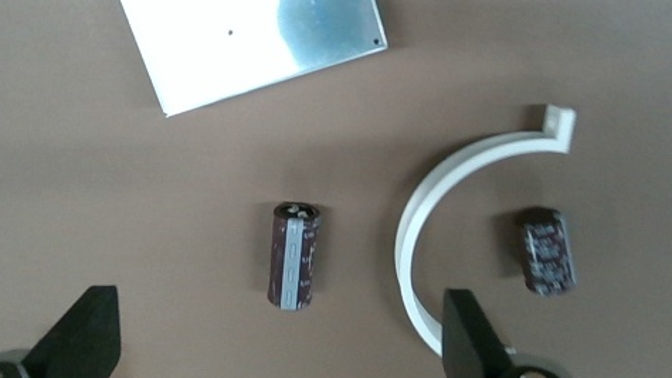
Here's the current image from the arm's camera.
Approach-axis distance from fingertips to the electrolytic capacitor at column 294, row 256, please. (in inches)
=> Roughly 6.6 in ahead of the tips.
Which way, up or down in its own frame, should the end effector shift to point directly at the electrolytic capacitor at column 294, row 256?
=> Go down.
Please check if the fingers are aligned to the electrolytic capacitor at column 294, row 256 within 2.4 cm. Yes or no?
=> no
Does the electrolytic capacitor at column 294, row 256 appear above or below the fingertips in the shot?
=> The electrolytic capacitor at column 294, row 256 appears above the fingertips in the shot.
